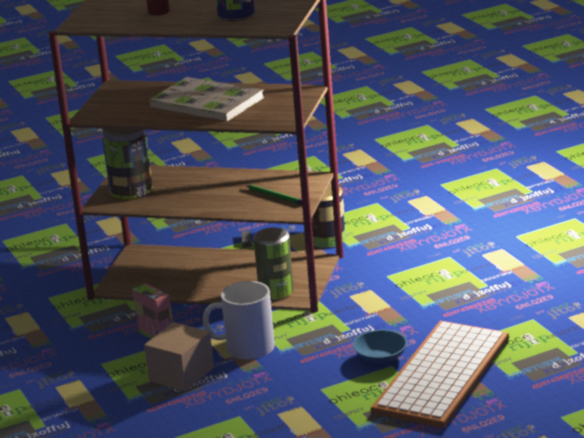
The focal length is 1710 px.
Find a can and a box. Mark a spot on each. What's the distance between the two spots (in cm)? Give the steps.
Can: pixel (274, 261), depth ≈ 312.0 cm
Box: pixel (151, 310), depth ≈ 304.0 cm
Difference across the image ≈ 23.2 cm
Depth difference = 312.0 - 304.0 = 8.0 cm
Distance = √(difference across the image² + depth difference²) = √(23.2² + 8.0²) = 24.5 cm
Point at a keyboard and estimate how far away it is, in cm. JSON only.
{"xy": [440, 374], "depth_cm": 286.4}
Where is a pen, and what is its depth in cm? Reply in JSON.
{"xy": [275, 194], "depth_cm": 314.0}
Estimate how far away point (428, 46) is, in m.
4.289
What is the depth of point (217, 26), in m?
2.965
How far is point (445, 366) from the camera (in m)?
2.887
